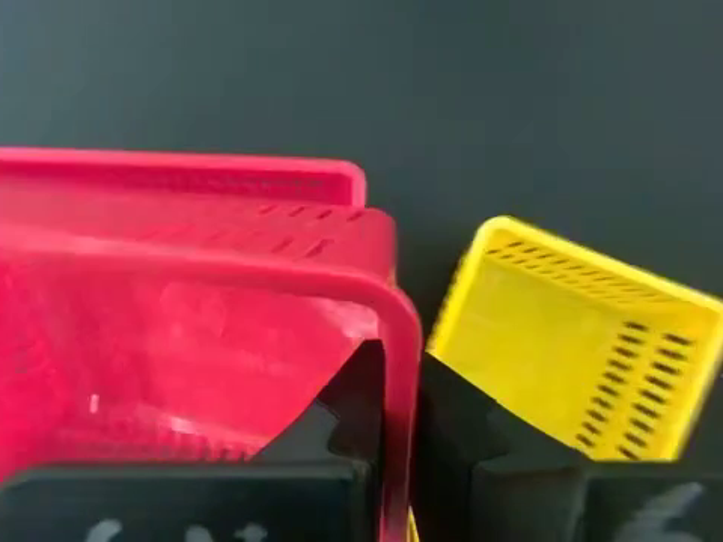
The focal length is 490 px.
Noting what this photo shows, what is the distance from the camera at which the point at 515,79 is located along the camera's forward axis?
0.25 m

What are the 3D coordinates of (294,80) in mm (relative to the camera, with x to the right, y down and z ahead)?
(-34, -96, 246)

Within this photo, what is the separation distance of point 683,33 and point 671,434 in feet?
0.66

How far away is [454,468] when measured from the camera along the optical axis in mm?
64

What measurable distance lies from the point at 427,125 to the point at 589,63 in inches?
3.53

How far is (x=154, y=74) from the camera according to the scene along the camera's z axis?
0.795ft

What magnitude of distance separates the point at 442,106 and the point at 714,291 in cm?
18.0

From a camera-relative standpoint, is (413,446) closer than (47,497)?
No

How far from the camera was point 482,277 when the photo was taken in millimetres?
254

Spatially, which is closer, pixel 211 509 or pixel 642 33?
pixel 211 509

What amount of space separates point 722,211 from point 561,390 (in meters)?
0.13

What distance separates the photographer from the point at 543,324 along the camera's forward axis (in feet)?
0.85

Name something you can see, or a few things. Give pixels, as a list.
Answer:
- red basket (389, 325)

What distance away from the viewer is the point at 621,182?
261 millimetres

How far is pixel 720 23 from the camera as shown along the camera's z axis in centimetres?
25.6

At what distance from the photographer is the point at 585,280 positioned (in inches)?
8.74

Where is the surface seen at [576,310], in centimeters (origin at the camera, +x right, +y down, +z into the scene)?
(11.1, 2.1, 25.7)
